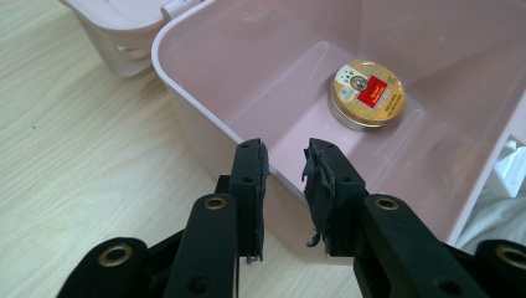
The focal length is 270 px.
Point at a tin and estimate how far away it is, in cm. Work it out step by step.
Position in the image: (365, 93)
Edge pixels: (331, 95), (405, 95)
Size in pixels = 405 − 331 = 74 px
True size ≈ 7.1 cm
Depth = focal length × true size / size in pixels = 270 × 7.1 / 74 = 25.9 cm
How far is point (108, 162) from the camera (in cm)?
23.3
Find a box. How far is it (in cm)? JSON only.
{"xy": [205, 117], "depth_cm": 10.1}
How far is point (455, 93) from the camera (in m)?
0.252
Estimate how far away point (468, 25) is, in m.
0.210
